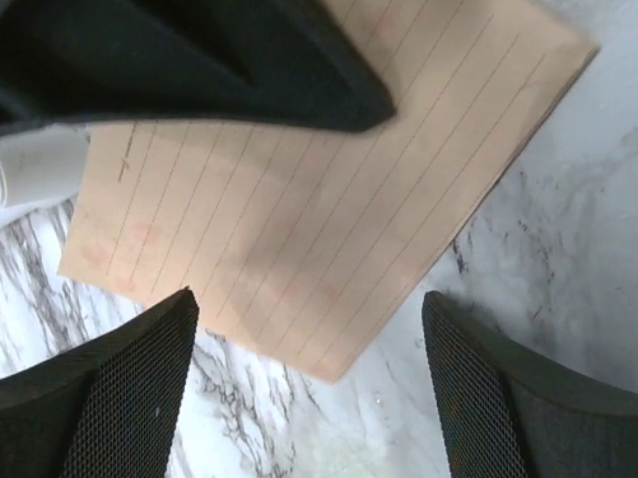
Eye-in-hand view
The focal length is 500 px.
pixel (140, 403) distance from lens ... 11 cm
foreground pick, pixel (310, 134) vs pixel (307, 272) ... pixel (310, 134)
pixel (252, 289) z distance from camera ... 19 cm
